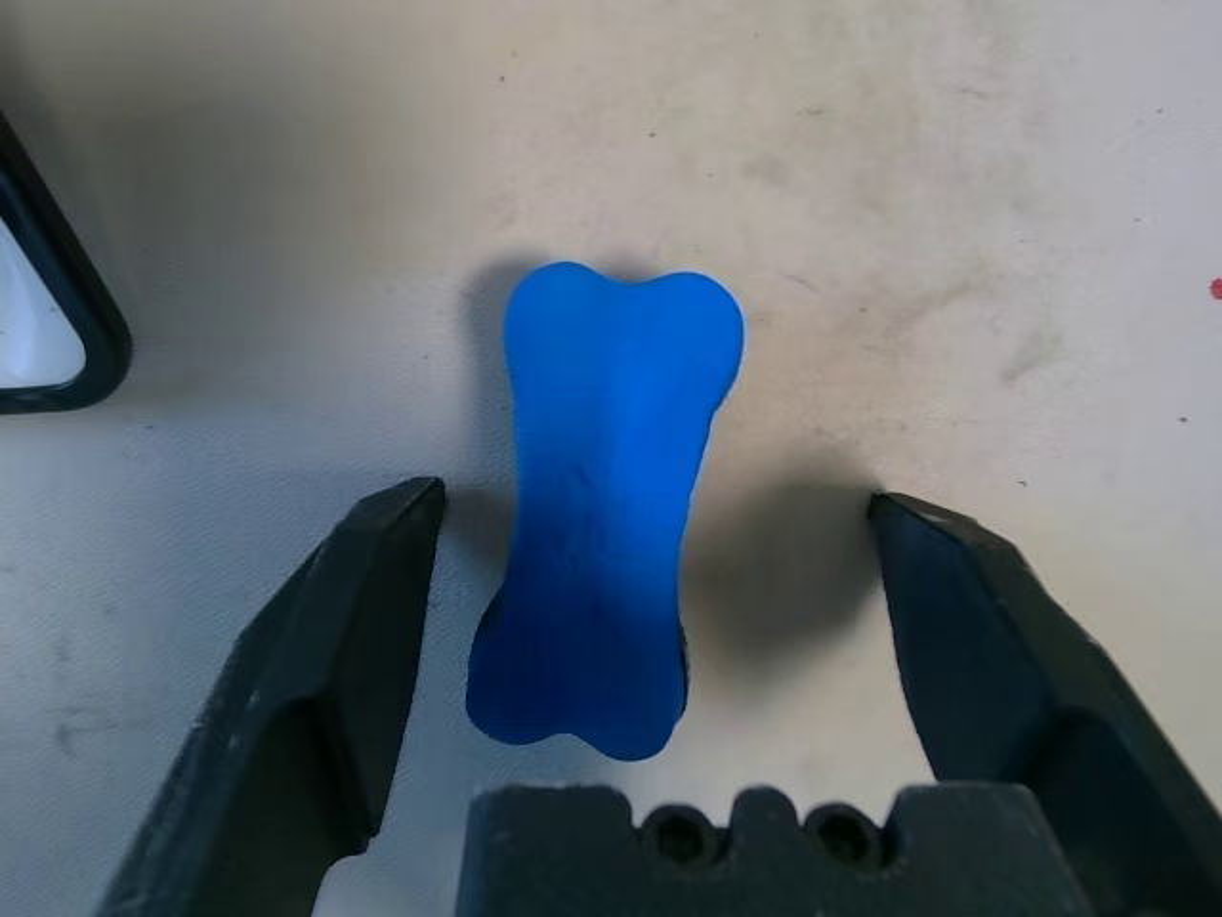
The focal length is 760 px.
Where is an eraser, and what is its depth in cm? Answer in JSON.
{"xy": [602, 526], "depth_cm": 11.3}
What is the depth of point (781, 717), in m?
0.132
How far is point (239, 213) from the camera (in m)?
0.118
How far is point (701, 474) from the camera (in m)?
0.129
